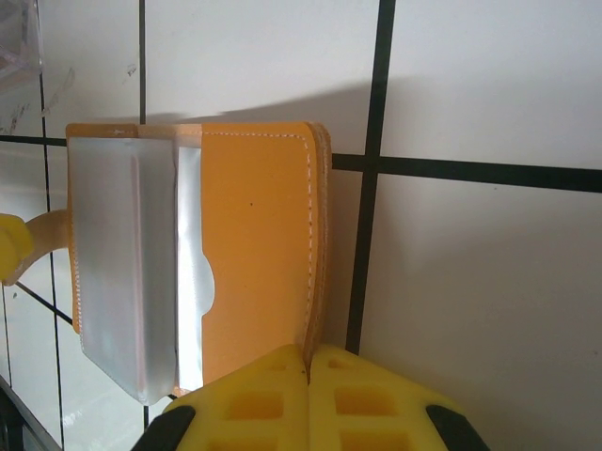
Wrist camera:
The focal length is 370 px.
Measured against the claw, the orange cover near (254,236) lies left.
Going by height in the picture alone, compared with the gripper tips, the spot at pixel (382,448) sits lower.
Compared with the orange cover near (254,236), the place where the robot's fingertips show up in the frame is lower.
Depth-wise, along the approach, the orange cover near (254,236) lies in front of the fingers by 1.6 centimetres.
